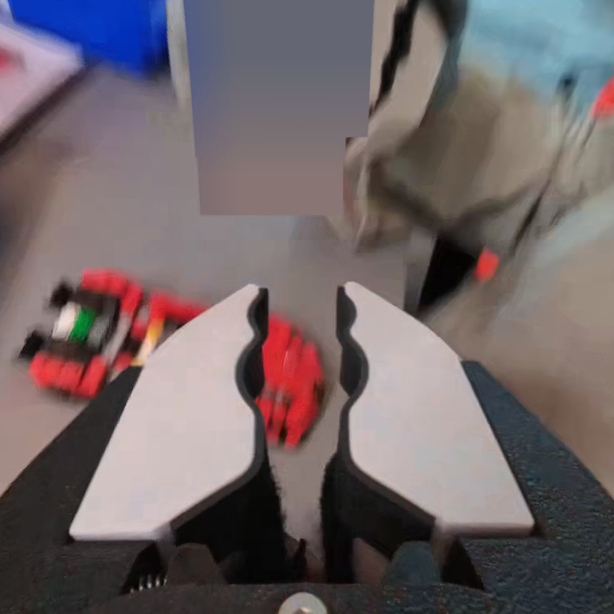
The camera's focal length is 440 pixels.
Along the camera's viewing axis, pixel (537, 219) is 31.5 cm out.
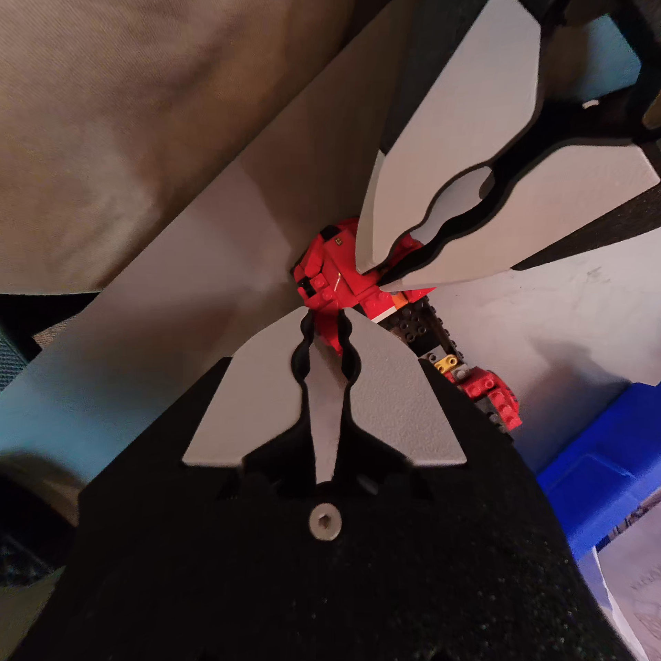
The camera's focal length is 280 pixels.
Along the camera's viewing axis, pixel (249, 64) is 14.9 cm out.
